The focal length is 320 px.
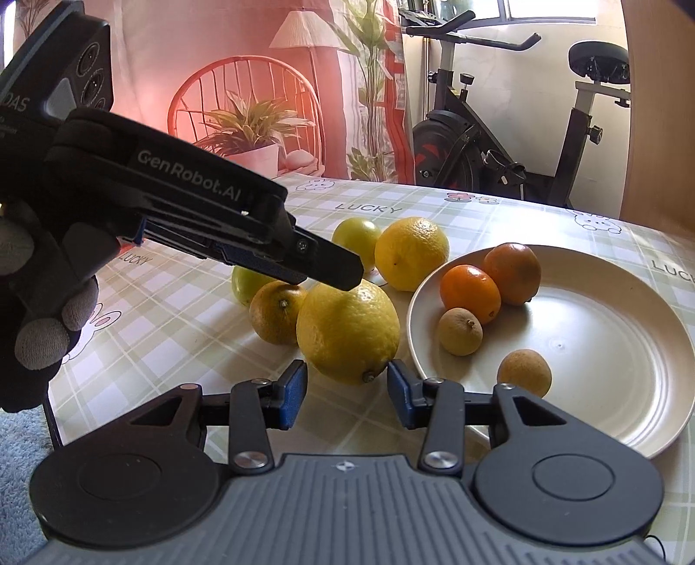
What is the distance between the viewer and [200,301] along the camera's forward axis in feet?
0.901

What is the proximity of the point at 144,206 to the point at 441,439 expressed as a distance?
11.0cm

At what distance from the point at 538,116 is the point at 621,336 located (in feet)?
4.091

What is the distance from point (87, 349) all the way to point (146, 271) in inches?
5.69

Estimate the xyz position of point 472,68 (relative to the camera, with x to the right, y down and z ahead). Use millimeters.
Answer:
(561, -965, 1111)

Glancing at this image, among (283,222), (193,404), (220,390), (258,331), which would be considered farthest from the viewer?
(258,331)

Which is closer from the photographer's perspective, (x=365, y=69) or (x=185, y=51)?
(x=185, y=51)

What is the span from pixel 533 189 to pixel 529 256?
2.954 feet

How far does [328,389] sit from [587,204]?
1289mm

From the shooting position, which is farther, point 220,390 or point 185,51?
point 185,51

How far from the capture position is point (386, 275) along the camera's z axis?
231 millimetres

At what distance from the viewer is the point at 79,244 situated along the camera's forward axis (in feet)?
0.299

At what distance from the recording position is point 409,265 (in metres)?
0.218

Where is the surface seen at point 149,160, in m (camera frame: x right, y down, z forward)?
(-0.057, -0.037, 0.077)

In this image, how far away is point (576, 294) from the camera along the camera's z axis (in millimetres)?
199

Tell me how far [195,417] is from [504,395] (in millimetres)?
82

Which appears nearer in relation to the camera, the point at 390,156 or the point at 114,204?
the point at 114,204

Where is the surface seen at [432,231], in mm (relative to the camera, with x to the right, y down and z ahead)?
(64, -40, 228)

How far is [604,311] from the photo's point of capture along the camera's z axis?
17.8 centimetres

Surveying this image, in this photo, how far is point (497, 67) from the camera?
1024 mm

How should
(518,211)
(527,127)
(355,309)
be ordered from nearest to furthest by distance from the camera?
(355,309), (518,211), (527,127)

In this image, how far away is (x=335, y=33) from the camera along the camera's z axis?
0.723 m

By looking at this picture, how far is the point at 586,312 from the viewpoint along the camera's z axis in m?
0.184
